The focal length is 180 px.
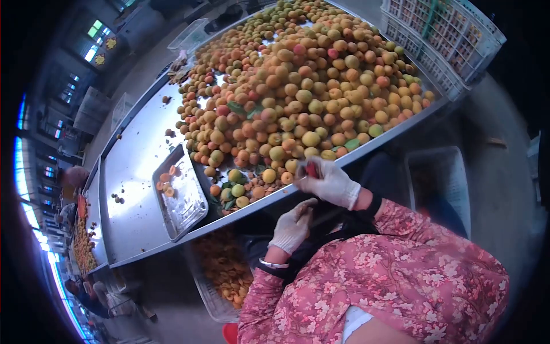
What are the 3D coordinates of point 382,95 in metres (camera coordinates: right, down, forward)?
(0.327, -0.241, 0.495)

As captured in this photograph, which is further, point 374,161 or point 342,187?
point 374,161

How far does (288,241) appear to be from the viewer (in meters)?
0.339

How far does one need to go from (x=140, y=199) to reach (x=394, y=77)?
50.67 inches

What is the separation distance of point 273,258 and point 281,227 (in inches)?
2.89

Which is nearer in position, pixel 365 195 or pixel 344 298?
pixel 344 298

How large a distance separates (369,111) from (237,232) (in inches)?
26.65

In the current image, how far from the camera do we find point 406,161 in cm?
58.0

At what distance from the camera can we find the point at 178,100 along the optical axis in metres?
0.775

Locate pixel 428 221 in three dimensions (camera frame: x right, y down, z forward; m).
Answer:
(0.281, 0.108, 0.249)

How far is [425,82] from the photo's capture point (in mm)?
475

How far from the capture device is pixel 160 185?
63.9cm

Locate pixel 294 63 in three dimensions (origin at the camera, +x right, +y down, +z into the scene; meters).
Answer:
(0.030, -0.330, 0.495)

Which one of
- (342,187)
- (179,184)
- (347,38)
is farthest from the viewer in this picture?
(179,184)

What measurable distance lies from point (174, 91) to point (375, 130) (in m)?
1.029

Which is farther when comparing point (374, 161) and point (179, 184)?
point (179, 184)

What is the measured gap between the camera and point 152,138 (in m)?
0.761

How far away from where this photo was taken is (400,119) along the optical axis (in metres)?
0.469

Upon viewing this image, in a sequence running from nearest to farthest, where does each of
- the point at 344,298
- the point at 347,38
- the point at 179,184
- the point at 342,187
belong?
the point at 344,298 < the point at 342,187 < the point at 347,38 < the point at 179,184

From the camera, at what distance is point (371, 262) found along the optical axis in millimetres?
219

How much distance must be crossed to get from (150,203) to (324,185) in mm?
846

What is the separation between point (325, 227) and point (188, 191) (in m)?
0.534

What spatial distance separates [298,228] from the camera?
0.356 m
